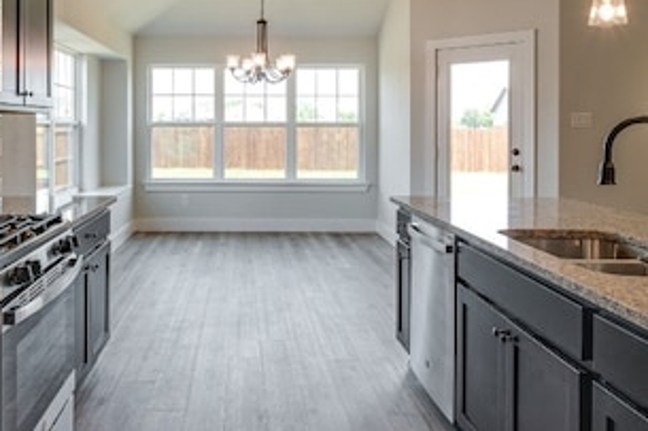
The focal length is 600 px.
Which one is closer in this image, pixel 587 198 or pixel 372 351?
pixel 372 351

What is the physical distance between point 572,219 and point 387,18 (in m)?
4.52

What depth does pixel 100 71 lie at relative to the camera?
21.4ft

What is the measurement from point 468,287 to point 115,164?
5279mm

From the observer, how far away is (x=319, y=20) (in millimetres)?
6838

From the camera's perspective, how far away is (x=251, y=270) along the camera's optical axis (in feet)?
17.9

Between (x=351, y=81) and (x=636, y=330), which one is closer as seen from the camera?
(x=636, y=330)

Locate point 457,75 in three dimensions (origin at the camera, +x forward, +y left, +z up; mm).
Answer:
(5652, -1200, 1317)

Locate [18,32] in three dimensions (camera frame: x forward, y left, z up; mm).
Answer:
(2425, 1355, 803)

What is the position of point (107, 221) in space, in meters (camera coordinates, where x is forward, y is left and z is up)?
(3.05, 1.14, -0.03)

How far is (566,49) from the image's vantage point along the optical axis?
199 inches

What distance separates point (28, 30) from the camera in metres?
2.57

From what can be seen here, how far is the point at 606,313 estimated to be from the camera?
5.29ft

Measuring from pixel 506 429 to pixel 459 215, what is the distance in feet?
3.07

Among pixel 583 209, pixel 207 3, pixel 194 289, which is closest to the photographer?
pixel 583 209

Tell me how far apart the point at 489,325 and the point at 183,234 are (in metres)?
5.25

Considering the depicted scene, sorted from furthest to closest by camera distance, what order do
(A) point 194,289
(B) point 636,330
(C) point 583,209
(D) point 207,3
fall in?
(D) point 207,3, (A) point 194,289, (C) point 583,209, (B) point 636,330

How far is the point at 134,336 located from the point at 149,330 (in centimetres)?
14

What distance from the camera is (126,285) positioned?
4781mm

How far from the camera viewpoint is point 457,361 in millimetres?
2628

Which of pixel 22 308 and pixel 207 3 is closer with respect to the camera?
pixel 22 308

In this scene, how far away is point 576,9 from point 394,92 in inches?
80.0

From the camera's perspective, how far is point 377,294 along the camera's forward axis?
16.0 feet
